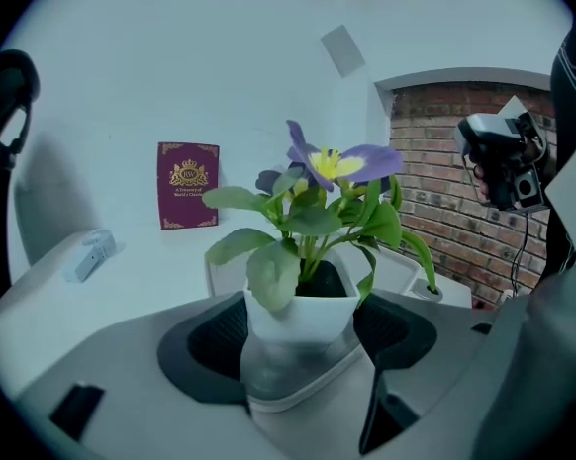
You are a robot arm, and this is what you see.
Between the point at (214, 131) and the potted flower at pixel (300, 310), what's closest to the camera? The potted flower at pixel (300, 310).
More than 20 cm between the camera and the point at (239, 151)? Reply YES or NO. YES.
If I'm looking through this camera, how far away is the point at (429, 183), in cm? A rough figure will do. Roughly 45 cm.
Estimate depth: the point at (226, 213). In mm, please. Roughly 455 mm.
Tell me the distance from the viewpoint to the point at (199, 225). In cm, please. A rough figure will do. Roughly 38 cm.
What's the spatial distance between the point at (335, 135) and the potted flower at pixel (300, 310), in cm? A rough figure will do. Roughly 73 cm.
